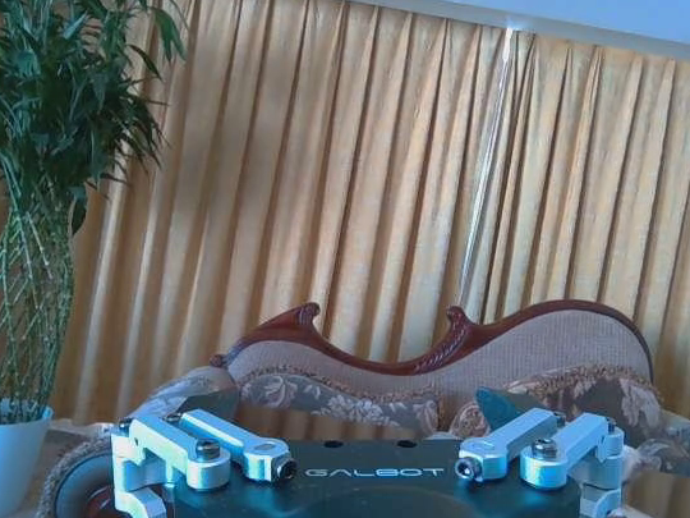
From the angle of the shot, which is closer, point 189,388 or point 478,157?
point 189,388

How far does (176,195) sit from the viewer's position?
8.121ft

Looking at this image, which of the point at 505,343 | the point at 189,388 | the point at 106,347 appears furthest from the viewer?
the point at 106,347

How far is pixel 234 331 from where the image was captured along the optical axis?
246.8cm

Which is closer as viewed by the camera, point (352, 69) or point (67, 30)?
point (67, 30)

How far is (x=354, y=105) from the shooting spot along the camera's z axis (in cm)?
251.7

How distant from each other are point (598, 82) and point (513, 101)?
0.460 meters

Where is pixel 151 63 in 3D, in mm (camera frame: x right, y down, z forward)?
(-774, -781, 2018)

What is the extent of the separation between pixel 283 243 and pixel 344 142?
0.583 meters

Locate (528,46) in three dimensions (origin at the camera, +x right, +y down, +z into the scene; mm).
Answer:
(917, -1061, 2576)

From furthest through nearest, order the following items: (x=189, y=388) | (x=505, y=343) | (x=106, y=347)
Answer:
(x=106, y=347), (x=505, y=343), (x=189, y=388)

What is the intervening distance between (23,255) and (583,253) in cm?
248.2

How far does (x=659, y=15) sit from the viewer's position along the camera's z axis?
2.126 meters

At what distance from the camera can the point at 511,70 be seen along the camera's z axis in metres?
2.559

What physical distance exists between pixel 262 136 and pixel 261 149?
0.208 ft

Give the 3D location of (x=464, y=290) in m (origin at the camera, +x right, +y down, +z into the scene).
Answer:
(0.589, 0.160, 2.500)

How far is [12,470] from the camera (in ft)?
5.538

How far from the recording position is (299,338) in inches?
75.44

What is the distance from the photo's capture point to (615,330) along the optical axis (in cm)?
194.9

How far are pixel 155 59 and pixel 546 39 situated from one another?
1.946 metres

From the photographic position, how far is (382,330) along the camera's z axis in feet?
8.196

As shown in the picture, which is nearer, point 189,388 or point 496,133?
point 189,388

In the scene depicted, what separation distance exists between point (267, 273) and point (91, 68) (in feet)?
3.842
